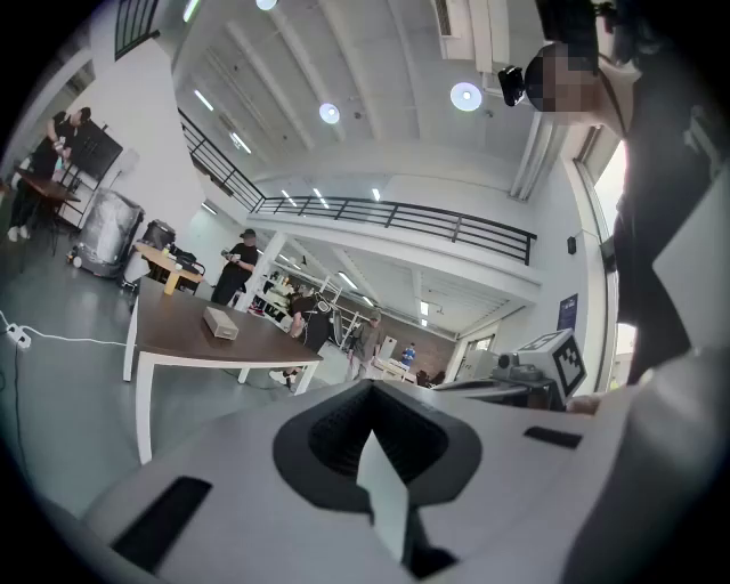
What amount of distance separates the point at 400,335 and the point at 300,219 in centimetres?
564.6

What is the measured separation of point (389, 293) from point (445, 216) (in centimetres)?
333.2

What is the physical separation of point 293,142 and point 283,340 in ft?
23.34

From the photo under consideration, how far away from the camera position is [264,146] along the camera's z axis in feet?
16.55

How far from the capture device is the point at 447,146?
3.21 metres

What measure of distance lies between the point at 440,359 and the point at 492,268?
5224 mm

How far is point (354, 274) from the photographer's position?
16.166ft

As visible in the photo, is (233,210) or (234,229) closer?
(233,210)

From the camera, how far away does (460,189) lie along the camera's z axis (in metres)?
3.10

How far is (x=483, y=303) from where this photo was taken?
3.36 metres

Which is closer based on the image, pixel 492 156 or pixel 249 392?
pixel 249 392

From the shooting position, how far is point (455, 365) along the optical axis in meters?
5.87

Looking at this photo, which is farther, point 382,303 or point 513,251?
point 382,303

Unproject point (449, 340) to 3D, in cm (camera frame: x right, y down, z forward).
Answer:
(329.7, 186.6, 643.6)

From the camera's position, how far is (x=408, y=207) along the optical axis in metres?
3.14

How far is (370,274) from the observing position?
4.95 meters

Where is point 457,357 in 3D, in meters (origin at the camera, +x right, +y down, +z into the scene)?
(3.424, 2.417, 5.924)

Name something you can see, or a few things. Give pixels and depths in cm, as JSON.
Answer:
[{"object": "box", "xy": [220, 324], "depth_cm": 69.2}]
